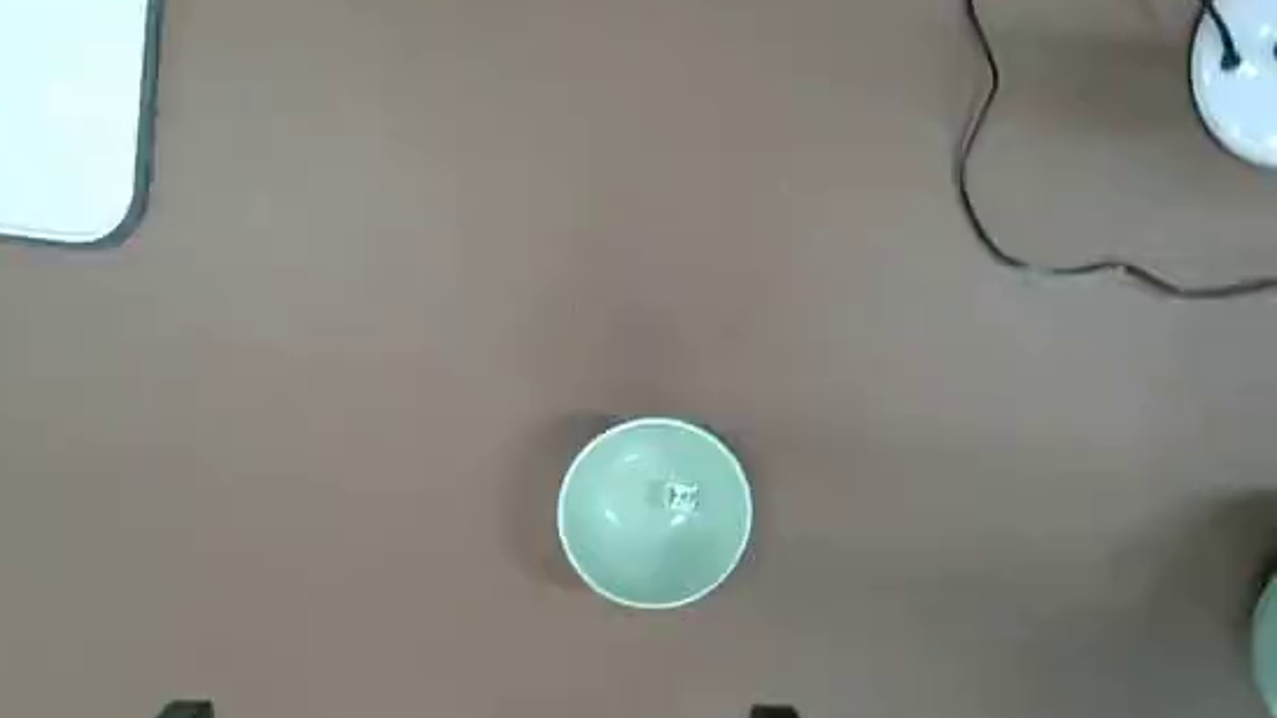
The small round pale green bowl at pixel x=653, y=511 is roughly 12.4 centimetres across.
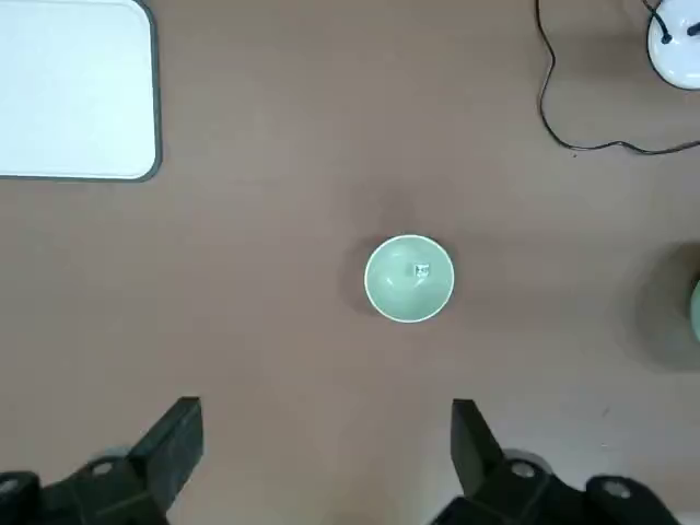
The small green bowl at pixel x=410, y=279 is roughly 12.4 centimetres across.
